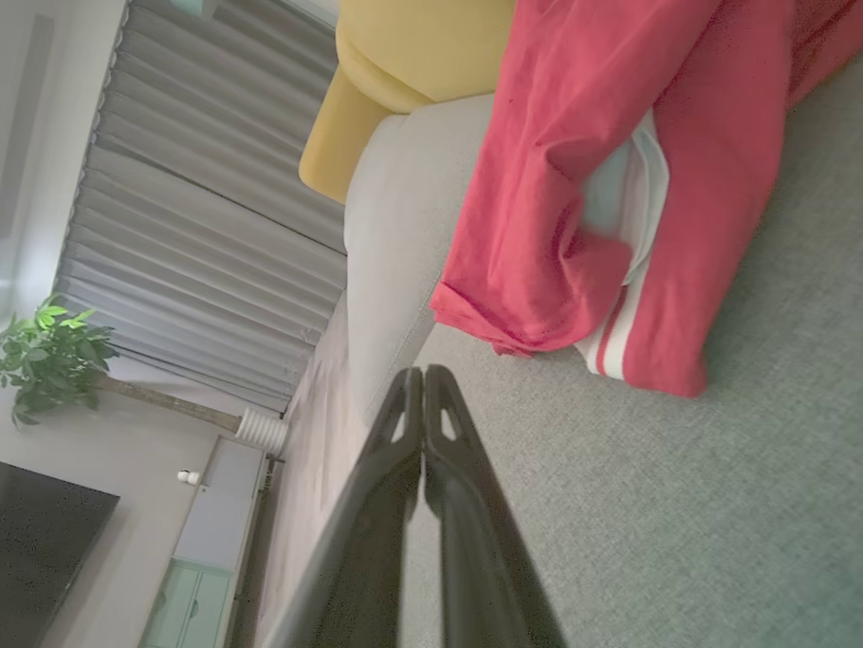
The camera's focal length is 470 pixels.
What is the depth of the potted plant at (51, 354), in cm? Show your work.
Actual size ≈ 71.7 cm
Edge pixels: (39, 306), (65, 407)
Size in the image = √((65 − 39)² + (407 − 306)²) = 104 px
Depth = focal length × actual size / size in the image = 470 × 71.7 / 104 = 324.0 cm
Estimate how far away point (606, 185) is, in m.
0.18
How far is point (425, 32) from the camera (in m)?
0.75
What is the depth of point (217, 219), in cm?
366.8
